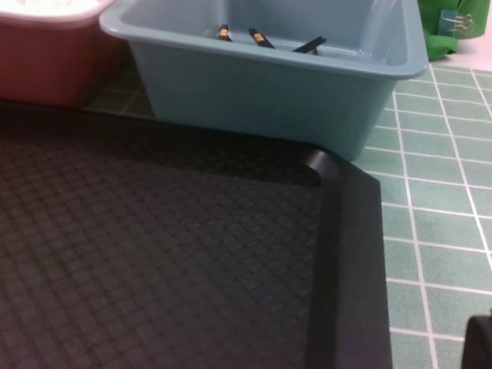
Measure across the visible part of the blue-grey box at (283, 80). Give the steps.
Real size ≈ 19.1 cm
Edge pixels: (141, 80), (406, 80)
Apparent size = 406 - 141 = 265 px
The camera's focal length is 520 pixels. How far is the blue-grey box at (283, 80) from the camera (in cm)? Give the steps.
Distance = focal length * real size / apparent size = 520 * 19.1 / 265 = 37.5 cm
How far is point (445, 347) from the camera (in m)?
0.288
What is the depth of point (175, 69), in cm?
37.2
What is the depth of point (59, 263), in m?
0.300
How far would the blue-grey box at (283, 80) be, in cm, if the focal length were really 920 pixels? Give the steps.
Distance = focal length * real size / apparent size = 920 * 19.1 / 265 = 66.3 cm
